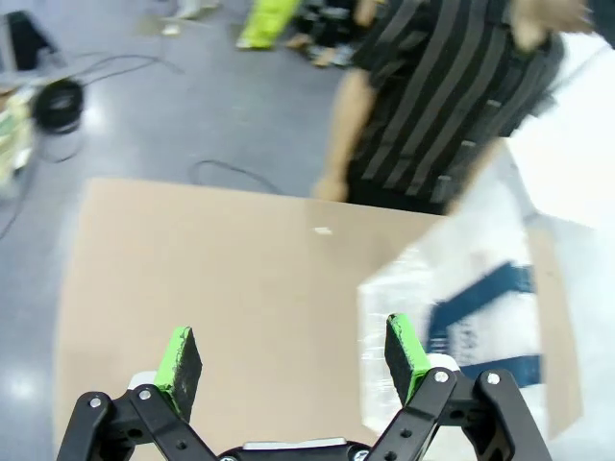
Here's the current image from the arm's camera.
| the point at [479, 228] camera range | 43.9 centimetres |
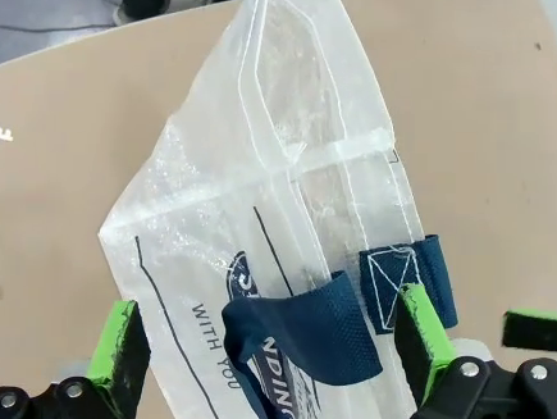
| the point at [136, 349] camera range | 12.7 centimetres |
